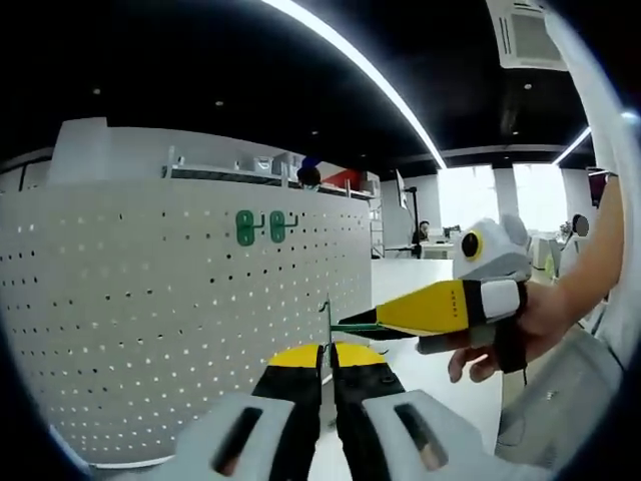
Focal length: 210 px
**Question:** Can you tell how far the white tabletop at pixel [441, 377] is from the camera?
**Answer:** Roughly 32.5 cm

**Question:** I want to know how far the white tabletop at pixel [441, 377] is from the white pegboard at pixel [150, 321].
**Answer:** Roughly 49.7 cm

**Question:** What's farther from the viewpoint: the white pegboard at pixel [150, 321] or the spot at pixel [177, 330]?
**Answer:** The spot at pixel [177, 330]

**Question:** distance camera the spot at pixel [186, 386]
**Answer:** Roughly 17.4 cm

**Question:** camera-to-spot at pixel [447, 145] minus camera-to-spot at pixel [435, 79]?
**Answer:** Roughly 194.8 cm

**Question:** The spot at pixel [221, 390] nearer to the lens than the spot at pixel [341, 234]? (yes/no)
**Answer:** Yes

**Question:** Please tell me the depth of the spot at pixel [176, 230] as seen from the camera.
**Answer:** Roughly 18.7 cm

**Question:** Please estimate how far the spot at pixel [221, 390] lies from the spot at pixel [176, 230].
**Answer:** Roughly 21.1 cm

